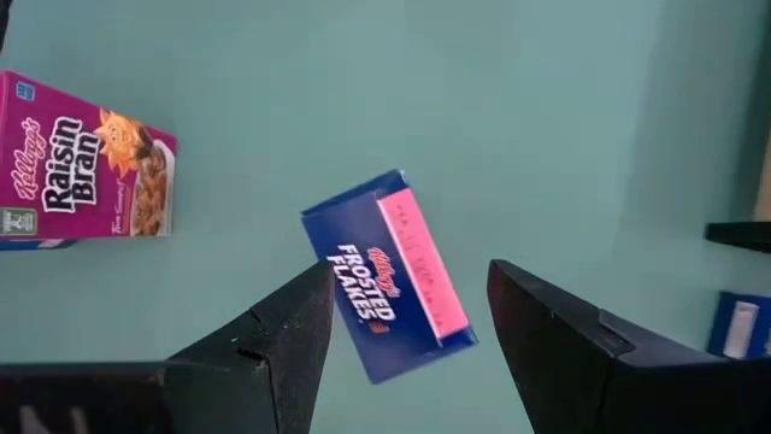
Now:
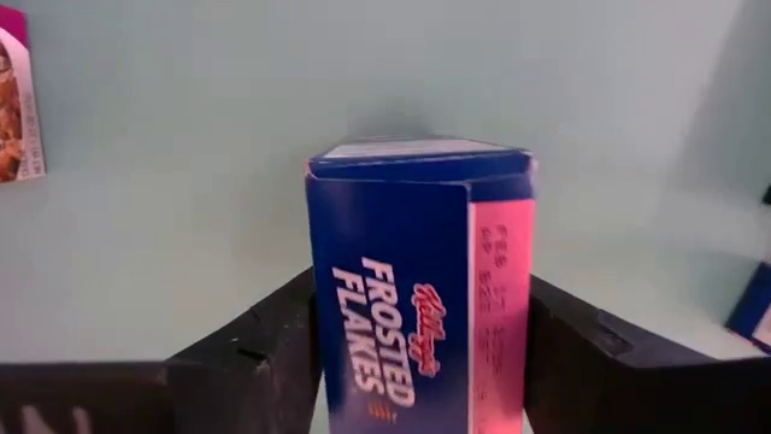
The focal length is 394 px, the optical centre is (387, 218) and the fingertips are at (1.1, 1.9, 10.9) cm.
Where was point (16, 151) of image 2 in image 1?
[159, 217]
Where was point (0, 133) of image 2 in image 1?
[155, 205]
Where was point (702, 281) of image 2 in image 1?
[675, 309]
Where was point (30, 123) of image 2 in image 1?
[169, 201]
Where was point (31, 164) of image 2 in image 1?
[165, 227]
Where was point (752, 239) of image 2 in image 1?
[706, 270]
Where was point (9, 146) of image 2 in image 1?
[156, 214]
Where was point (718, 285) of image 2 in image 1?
[690, 311]
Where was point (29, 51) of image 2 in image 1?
[175, 159]
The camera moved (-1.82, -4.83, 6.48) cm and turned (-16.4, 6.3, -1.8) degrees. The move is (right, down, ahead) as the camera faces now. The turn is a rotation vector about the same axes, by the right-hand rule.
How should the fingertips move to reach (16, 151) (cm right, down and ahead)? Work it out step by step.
In image 1: (159, 217)
Lens distortion: small
With the camera's turn undone = (159, 217) rotated by (16.4, -6.3, 1.8) degrees = (86, 87)
Shift in x = 86 - 16 = 70 px
Pixels from centre = 86 - 387 = -301 px
Depth = (focal length · move right - pixels from centre · move ahead) / shift = (394 · (-1.82) - (-301) · 6.48) / 70 = (-717.08 - (-1950.48)) / 70 = 1233.4 / 70 = 17.6 cm
Right of the camera ≈ -16.8 cm
Down from the camera ≈ -3.0 cm
From the fingertips = (right, down, depth) - fingertips = (-16.8, -3.0, 17.6) - (1.1, 1.9, 10.9) = (-17.9, -4.9, 6.7) cm
Is that point where the fingertips would close? no
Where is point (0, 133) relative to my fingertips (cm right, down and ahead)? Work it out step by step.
In image 1: (155, 205)
Lens distortion: small
With the camera's turn undone = (155, 205) rotated by (16.4, -6.3, 1.8) degrees = (79, 73)
Shift in x = 79 - 0 = 79 px
Pixels from centre = 79 - 387 = -308 px
Depth = (focal length · move right - pixels from centre · move ahead) / shift = (394 · (-1.82) - (-308) · 6.48) / 79 = (-717.08 - (-1995.84)) / 79 = 1278.76 / 79 = 16.2 cm
Right of the camera ≈ -16.1 cm
Down from the camera ≈ -3.6 cm
From the fingertips = (right, down, depth) - fingertips = (-16.1, -3.6, 16.2) - (1.1, 1.9, 10.9) = (-17.2, -5.5, 5.3) cm
Is that point where the fingertips would close? no
